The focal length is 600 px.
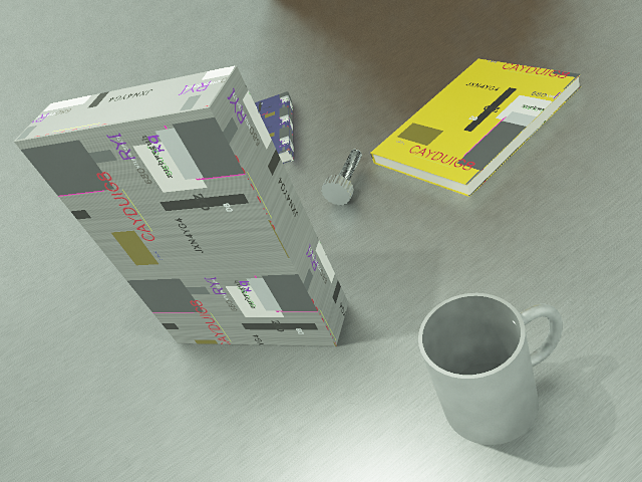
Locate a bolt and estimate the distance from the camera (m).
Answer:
(341, 184), 0.739 m

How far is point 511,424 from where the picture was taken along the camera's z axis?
0.461m

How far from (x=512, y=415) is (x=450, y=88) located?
515 millimetres

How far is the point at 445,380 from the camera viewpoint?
0.433m

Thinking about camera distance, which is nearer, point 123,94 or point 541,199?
point 123,94

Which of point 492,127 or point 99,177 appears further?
point 492,127

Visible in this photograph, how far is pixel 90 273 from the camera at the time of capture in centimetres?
84.5

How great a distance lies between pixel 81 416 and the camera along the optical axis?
0.653 meters

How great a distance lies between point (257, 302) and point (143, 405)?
6.92 inches

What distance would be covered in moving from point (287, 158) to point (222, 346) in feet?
1.076

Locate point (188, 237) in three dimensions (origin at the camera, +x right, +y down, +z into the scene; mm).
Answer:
(-118, -3, 536)

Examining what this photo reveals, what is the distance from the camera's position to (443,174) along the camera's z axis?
0.710 m

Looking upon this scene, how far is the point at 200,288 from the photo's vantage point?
0.591m

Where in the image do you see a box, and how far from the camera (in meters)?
[193, 209], 0.507 meters

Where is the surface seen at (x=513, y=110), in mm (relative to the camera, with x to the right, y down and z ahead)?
(240, -162, 752)

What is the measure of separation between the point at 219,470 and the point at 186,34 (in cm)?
115.3

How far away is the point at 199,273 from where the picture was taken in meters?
0.572

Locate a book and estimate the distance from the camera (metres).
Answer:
(475, 124), 0.759 metres

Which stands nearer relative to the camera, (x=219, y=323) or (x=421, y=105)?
(x=219, y=323)

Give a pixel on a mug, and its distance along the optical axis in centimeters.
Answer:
(480,347), 51.4 centimeters

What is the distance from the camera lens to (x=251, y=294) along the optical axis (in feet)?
1.888
